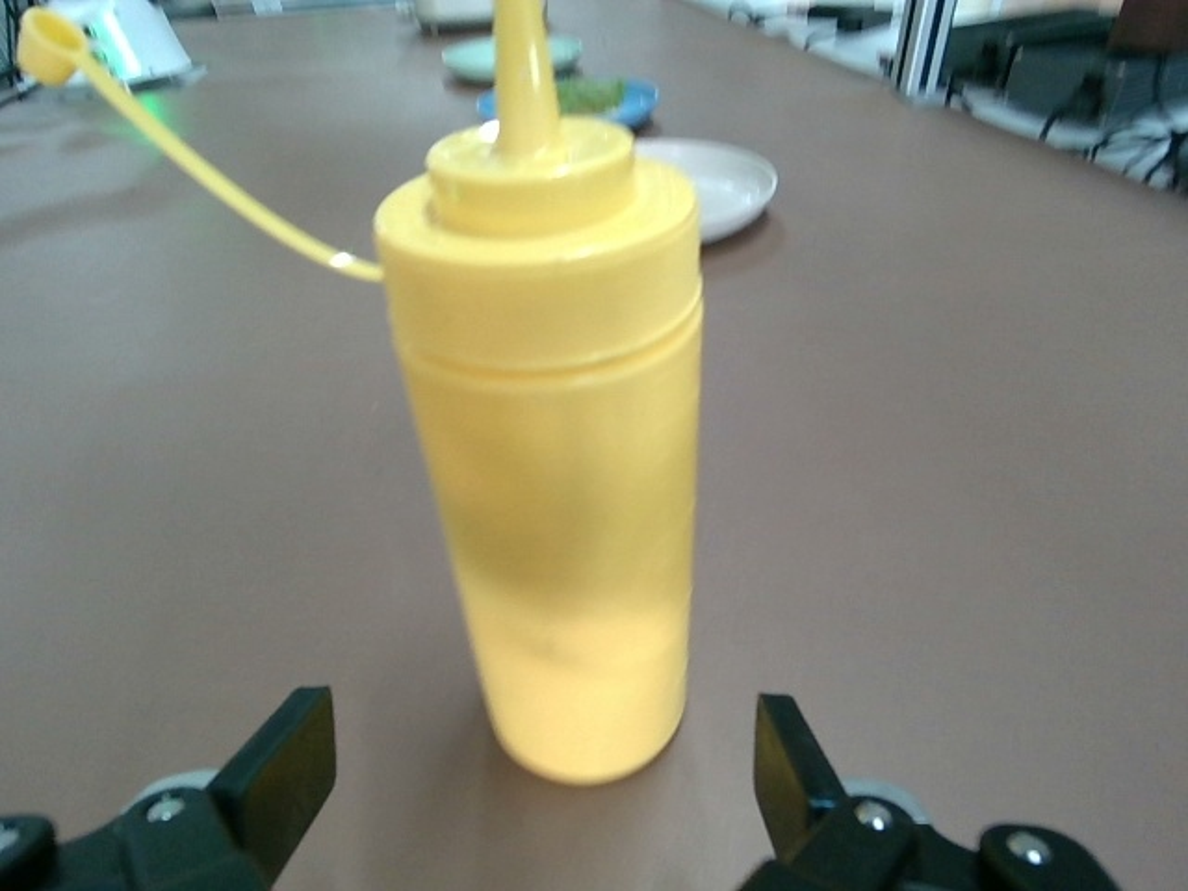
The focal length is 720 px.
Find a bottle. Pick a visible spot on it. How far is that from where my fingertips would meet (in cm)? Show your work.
Where the fingertips would meet: at (551, 710), depth ≈ 16.4 cm
Bottle: at (542, 277), depth ≈ 11.2 cm
Forward = object depth - fingertip depth = 11.2 - 16.4 = -5.2 cm
Right of the fingertips ≈ 0.2 cm
Down from the fingertips ≈ -8.6 cm
Straight-line distance = √(forward² + right² + down²) = √((-5.2)² + 0.2² + (-8.6)²) = 10.1 cm
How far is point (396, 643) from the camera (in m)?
0.254
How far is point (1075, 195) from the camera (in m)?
0.559
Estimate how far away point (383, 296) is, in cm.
47.0
